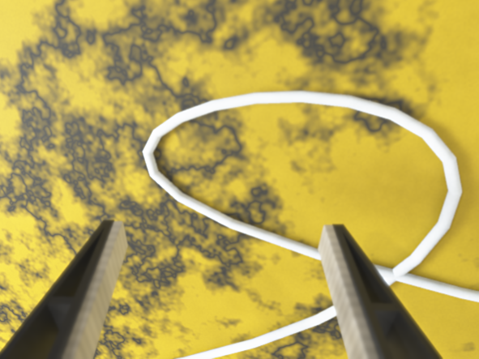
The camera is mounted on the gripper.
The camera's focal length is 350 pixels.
Question: How far ahead of the fingertips, along the gripper's axis, is point [356, 184]? In centimetres, please.
Answer: 2.5

Question: From the tips of the fingers, how far forward along the approach axis is point [295, 297]? In centimetres, please.
Answer: 1.7

Question: Verify: TCP axis passes within 3.3cm of point [295, 297].
Answer: no

Question: Which side of the fingers is point [356, 184] on, and how far over? In centimetres, please.
Answer: right 4.5

Question: Given the gripper's current pointing direction, how far ahead of the fingertips is point [315, 1]? In centimetres, please.
Answer: 4.2

Question: Would you need to slide right to line up with point [315, 1]?
Answer: yes

